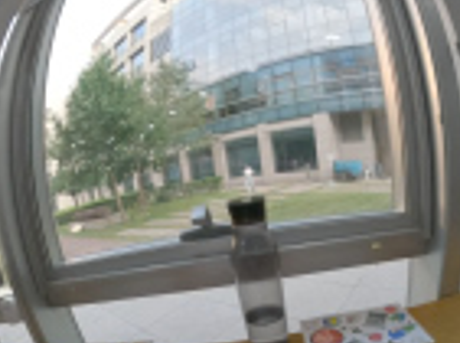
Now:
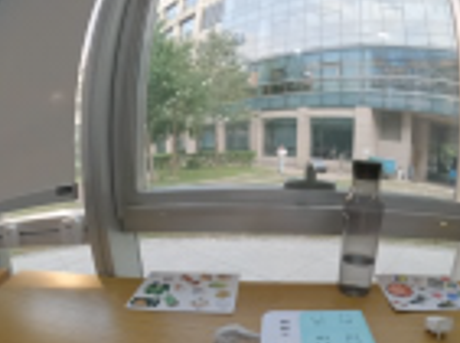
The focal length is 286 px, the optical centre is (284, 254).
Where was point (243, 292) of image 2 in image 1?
out of view
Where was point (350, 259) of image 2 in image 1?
[254, 315]
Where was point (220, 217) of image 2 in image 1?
[124, 283]
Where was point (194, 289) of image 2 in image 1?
out of view
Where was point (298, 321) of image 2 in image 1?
out of view
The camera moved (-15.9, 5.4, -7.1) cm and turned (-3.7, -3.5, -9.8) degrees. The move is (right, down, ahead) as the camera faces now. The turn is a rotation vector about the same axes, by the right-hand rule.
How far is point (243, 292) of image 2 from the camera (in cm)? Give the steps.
Match in image 1: out of view, so can't triangulate
Depth by eye ≈ 54.8 cm
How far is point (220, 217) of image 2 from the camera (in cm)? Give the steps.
Match in image 1: (124, 283)
Lens distortion: too large to triangulate
Depth by eye ≈ 61.0 cm
